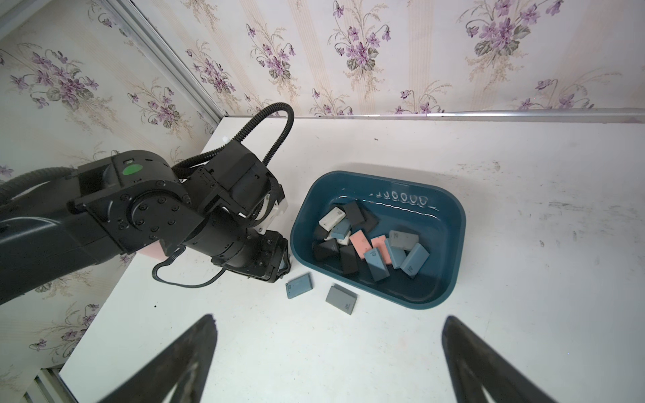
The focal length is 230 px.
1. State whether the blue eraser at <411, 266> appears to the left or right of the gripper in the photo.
Right
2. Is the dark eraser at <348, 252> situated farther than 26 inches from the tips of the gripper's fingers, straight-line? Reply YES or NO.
NO
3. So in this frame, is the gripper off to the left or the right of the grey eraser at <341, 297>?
Left
